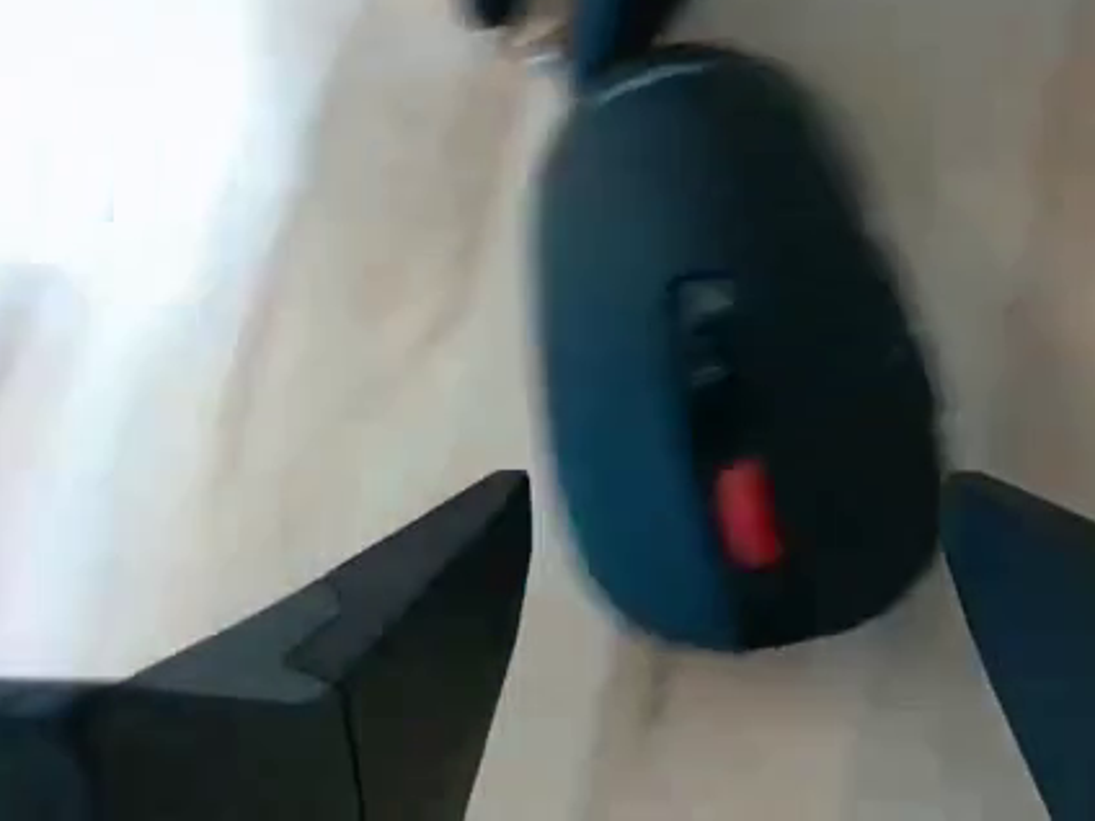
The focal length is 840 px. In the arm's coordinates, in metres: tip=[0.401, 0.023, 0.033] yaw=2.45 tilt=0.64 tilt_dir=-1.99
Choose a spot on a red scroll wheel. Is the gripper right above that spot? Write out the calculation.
Red scroll wheel: at (745, 512)
Where the gripper would land: (743, 517)
Error right in the image ≈ 0.001 m
Error up in the image ≈ 0.001 m
Image right, in the arm's axes = (cos(yaw), sin(yaw)) = (cos(2.45), sin(2.45)) = (-0.770, 0.638)
Image up, in the arm's axes = (-sin(yaw), cos(yaw)) = (-0.638, -0.770)
Move = error right * image right + error up * image up = 0.001 * (-0.770, 0.638) + 0.001 * (-0.638, -0.770) = (-0.001, 0.000) m
Goal = tip + move = (0.401, 0.023) + (-0.001, 0.000) = (0.400, 0.023) m
Distance to move = sqrt((-0.001)^2 + 0.000^2) = 0.001 m
Lined up (within 0.02 m)? 0.001 < 0.02, so yes
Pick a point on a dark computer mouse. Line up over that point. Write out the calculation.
Dark computer mouse: at (726, 357)
Where the gripper would land: (743, 517)
Error right in the image ≈ -0.001 m
Error up in the image ≈ 0.021 m
Image right, in the arm's axes = (cos(yaw), sin(yaw)) = (cos(2.45), sin(2.45)) = (-0.770, 0.638)
Image up, in the arm's axes = (-sin(yaw), cos(yaw)) = (-0.638, -0.770)
Move = error right * image right + error up * image up = -0.001 * (-0.770, 0.638) + 0.021 * (-0.638, -0.770) = (-0.013, -0.017) m
Goal = tip + move = (0.401, 0.023) + (-0.013, -0.017) = (0.388, 0.006) m
Distance to move = sqrt((-0.013)^2 + (-0.017)^2) = 0.021 m
Lined up to begin with (within 0.02 m)? 0.021 >= 0.02, so no
